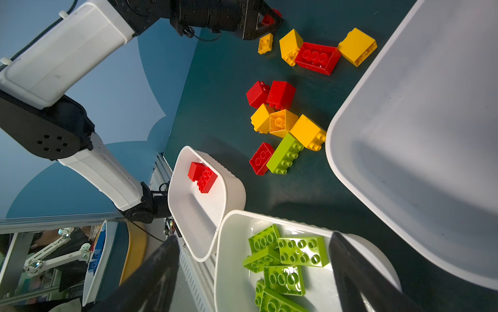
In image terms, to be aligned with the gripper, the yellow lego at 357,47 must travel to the left.
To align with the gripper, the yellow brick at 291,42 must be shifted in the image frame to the left.
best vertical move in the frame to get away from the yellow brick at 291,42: down
